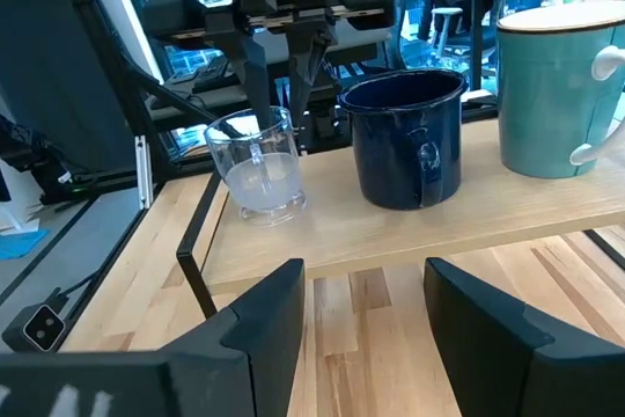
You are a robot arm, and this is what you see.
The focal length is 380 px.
Given the gripper's current pointing direction, how far ahead of the fingertips is the glossy black handled mug @ (402, 117)?
(A) 8.3 centimetres
(B) 1.9 centimetres
(C) 17.1 centimetres
(D) 4.0 centimetres
(C) 17.1 centimetres
how far forward must the claw go to be level with the teal mug @ (566, 42)
(A) 36.0 centimetres
(B) 17.5 centimetres
(B) 17.5 centimetres
I'm trying to aim at the glossy black handled mug @ (402, 117) — tell me the sideways and up/down shift.
(A) left: 3.8 centimetres, down: 2.4 centimetres
(B) right: 3.8 centimetres, down: 2.4 centimetres
(C) left: 3.8 centimetres, up: 2.4 centimetres
(D) right: 3.8 centimetres, up: 2.4 centimetres
(D) right: 3.8 centimetres, up: 2.4 centimetres
For alignment with the teal mug @ (566, 42), what lateral step should the arm take?
(A) left: 14.5 centimetres
(B) right: 14.5 centimetres
(B) right: 14.5 centimetres
